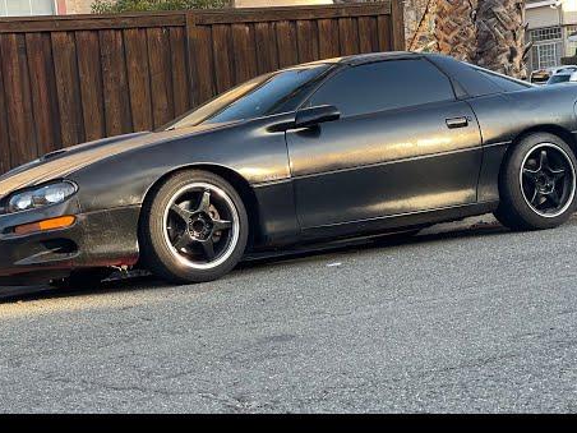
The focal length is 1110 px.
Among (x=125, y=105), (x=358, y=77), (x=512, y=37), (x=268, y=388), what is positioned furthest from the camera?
(x=512, y=37)

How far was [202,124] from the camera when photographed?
755 cm

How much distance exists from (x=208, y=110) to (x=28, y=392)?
3.82m

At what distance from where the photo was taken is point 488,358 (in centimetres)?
453

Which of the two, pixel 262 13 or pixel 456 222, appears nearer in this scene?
pixel 456 222

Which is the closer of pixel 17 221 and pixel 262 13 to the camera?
pixel 17 221

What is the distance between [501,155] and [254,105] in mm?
1790

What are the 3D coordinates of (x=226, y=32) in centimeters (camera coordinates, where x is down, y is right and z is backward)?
(-189, -64, -1144)

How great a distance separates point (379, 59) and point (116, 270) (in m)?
2.38

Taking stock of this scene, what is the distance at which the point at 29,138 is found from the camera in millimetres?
10804

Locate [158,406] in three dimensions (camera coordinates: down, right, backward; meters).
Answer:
(0.69, -0.47, -4.10)

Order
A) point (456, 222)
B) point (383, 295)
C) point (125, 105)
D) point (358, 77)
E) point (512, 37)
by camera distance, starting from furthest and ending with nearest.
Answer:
1. point (512, 37)
2. point (125, 105)
3. point (456, 222)
4. point (358, 77)
5. point (383, 295)

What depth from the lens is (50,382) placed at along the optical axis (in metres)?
4.59

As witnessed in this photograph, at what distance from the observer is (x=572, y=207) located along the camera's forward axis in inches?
320

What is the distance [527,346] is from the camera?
4679mm

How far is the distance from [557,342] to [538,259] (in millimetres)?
2131

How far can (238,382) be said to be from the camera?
4.40 m

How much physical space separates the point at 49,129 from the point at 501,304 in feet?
21.1

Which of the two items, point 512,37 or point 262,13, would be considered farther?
point 512,37

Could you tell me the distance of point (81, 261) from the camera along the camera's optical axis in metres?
6.65

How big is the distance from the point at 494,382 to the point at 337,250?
13.4 ft

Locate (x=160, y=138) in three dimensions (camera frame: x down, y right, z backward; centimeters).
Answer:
(-50, -82, -712)

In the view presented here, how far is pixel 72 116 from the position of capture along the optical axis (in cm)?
1093
